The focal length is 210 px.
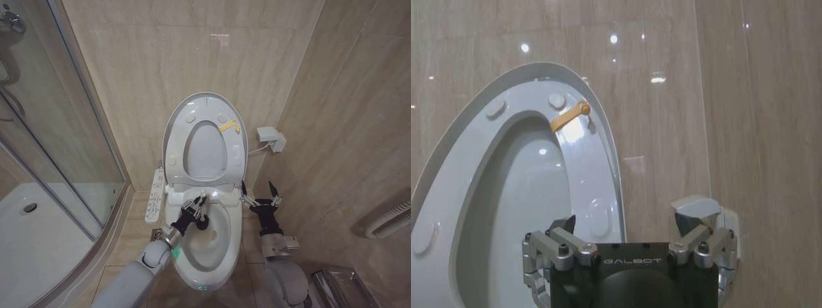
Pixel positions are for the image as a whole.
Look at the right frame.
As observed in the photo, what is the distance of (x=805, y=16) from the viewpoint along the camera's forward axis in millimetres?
318

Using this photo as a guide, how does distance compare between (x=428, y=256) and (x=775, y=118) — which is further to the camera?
(x=775, y=118)

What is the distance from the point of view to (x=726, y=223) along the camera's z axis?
21.22 inches

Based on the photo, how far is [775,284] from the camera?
1.316ft

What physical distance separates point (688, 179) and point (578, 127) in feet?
1.374

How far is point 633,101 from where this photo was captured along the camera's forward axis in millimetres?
716

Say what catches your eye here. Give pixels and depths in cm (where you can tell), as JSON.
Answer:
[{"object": "yellow tag", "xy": [568, 118], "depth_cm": 41.1}, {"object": "toilet lid", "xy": [549, 86], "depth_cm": 45.9}, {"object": "small white box", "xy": [697, 208], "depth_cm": 55.5}, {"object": "ring-shaped seat", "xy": [584, 172]}, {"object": "beige tiled wall", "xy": [681, 96], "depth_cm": 71.4}]

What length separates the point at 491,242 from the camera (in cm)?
39.5

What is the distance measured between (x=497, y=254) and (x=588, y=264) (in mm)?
350

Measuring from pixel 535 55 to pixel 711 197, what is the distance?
0.696m

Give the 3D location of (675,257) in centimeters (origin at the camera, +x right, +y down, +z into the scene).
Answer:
(3.7, 5.0, 13.4)

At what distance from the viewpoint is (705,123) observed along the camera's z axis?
699 mm

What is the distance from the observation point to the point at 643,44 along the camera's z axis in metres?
0.735

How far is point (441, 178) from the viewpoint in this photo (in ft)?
1.282

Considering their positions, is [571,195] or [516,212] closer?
[571,195]

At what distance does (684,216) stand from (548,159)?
1.183 ft

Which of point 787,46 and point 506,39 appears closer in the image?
point 787,46

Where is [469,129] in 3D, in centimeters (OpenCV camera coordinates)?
(-31.2, -4.0, 43.2)
